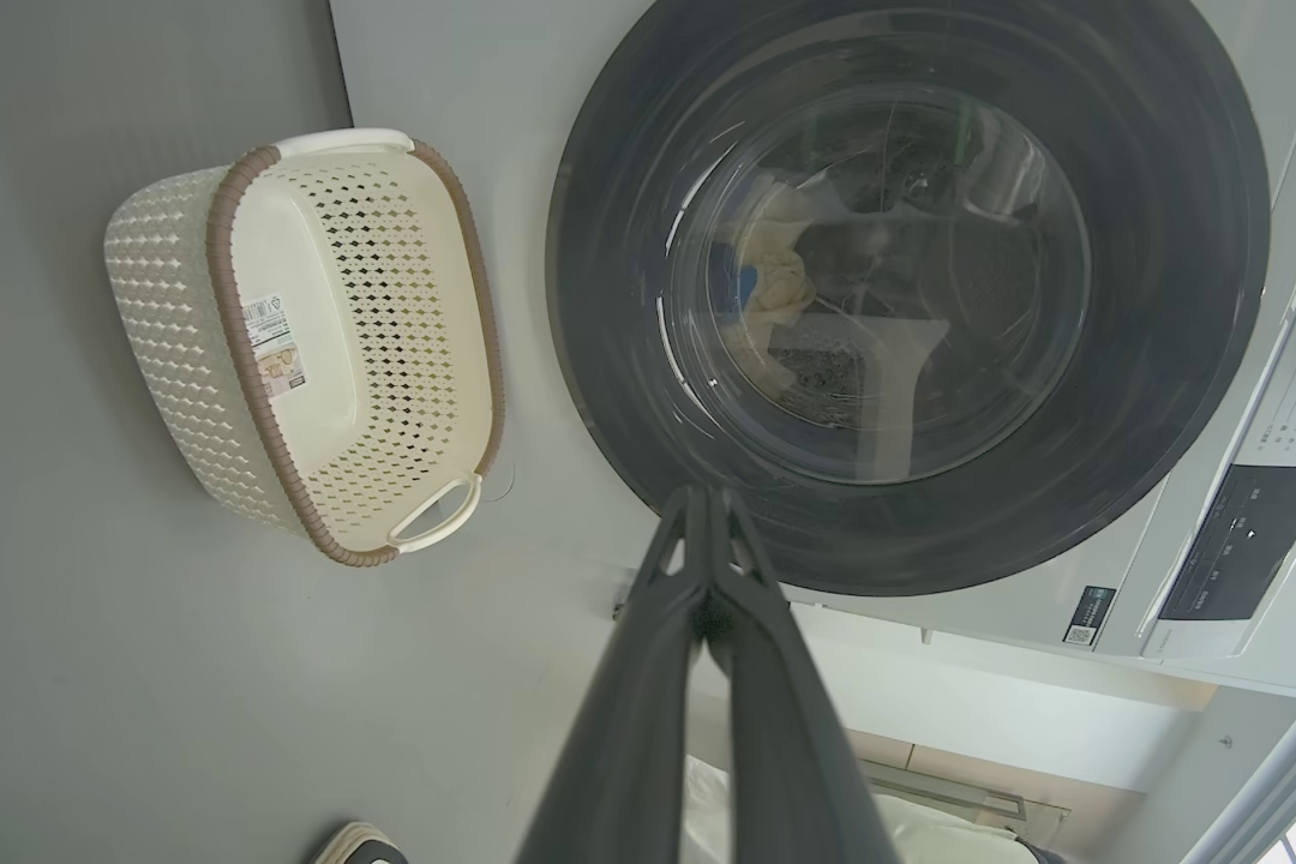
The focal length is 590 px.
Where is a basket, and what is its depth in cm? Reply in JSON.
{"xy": [295, 265], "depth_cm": 50.1}
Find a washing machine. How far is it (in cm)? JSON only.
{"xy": [961, 205], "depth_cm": 42.0}
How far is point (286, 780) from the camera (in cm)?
55.8
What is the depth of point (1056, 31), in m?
0.332
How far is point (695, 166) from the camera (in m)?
0.448
